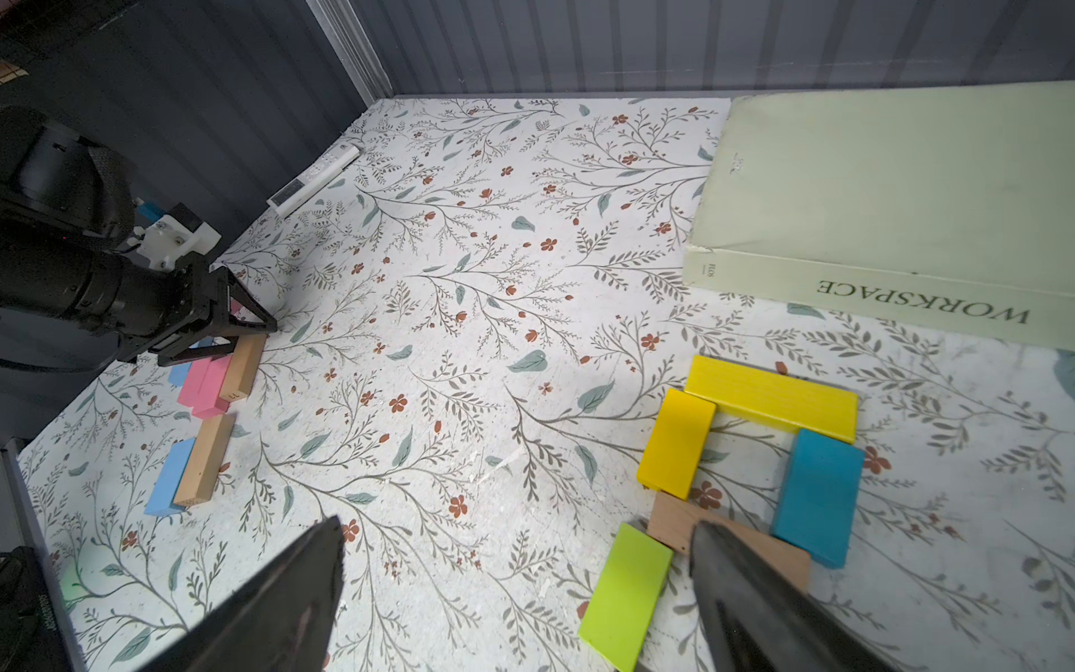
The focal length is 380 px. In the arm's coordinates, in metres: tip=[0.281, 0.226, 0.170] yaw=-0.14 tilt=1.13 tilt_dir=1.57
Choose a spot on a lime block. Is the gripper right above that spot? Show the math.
Lime block: pixel (627, 593)
Going straight down, the gripper lands at: (595, 595)
Gap right in the picture ≈ 0.017 m
Gap up in the picture ≈ -0.001 m
Picture right, in the arm's axes = (cos(yaw), sin(yaw)) = (cos(-0.14), sin(-0.14)) = (0.990, -0.140)
Picture up, in the arm's axes = (-sin(yaw), cos(yaw)) = (0.140, 0.990)
Move = gap right · picture right + gap up · picture up = 0.017 · (0.990, -0.140) + (-0.001) · (0.140, 0.990) = (0.017, -0.003) m
New position = tip + move = (0.281, 0.226) + (0.017, -0.003) = (0.298, 0.223) m
Distance to move = √(0.017² + (-0.003)²) = 0.017 m
Lined up (within 0.02 m)? 0.017 < 0.02, so yes
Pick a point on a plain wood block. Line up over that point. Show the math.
Plain wood block: pixel (669, 521)
Going straight down, the gripper lands at: (595, 595)
Gap right in the picture ≈ 0.045 m
Gap up in the picture ≈ 0.032 m
Picture right, in the arm's axes = (cos(yaw), sin(yaw)) = (cos(-0.14), sin(-0.14)) = (0.990, -0.140)
Picture up, in the arm's axes = (-sin(yaw), cos(yaw)) = (0.140, 0.990)
Move = gap right · picture right + gap up · picture up = 0.045 · (0.990, -0.140) + 0.032 · (0.140, 0.990) = (0.049, 0.025) m
New position = tip + move = (0.281, 0.226) + (0.049, 0.025) = (0.330, 0.251) m
Distance to move = √(0.049² + 0.025²) = 0.055 m
Lined up to begin with (within 0.02 m)? 0.055 ≥ 0.02, so no
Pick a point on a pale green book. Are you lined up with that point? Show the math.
Pale green book: pixel (872, 191)
Going straight down, the gripper lands at: (595, 595)
Gap right in the picture ≈ 0.214 m
Gap up in the picture ≈ 0.209 m
Picture right, in the arm's axes = (cos(yaw), sin(yaw)) = (cos(-0.14), sin(-0.14)) = (0.990, -0.140)
Picture up, in the arm's axes = (-sin(yaw), cos(yaw)) = (0.140, 0.990)
Move = gap right · picture right + gap up · picture up = 0.214 · (0.990, -0.140) + 0.209 · (0.140, 0.990) = (0.241, 0.177) m
New position = tip + move = (0.281, 0.226) + (0.241, 0.177) = (0.522, 0.403) m
Distance to move = √(0.241² + 0.177²) = 0.299 m
Lined up (within 0.02 m)? 0.299 ≥ 0.02, so no
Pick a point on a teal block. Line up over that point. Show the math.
Teal block: pixel (820, 494)
Going straight down, the gripper lands at: (595, 595)
Gap right in the picture ≈ 0.124 m
Gap up in the picture ≈ 0.040 m
Picture right, in the arm's axes = (cos(yaw), sin(yaw)) = (cos(-0.14), sin(-0.14)) = (0.990, -0.140)
Picture up, in the arm's axes = (-sin(yaw), cos(yaw)) = (0.140, 0.990)
Move = gap right · picture right + gap up · picture up = 0.124 · (0.990, -0.140) + 0.040 · (0.140, 0.990) = (0.128, 0.022) m
New position = tip + move = (0.281, 0.226) + (0.128, 0.022) = (0.409, 0.248) m
Distance to move = √(0.128² + 0.022²) = 0.130 m
Lined up to begin with (within 0.02 m)? 0.130 ≥ 0.02, so no
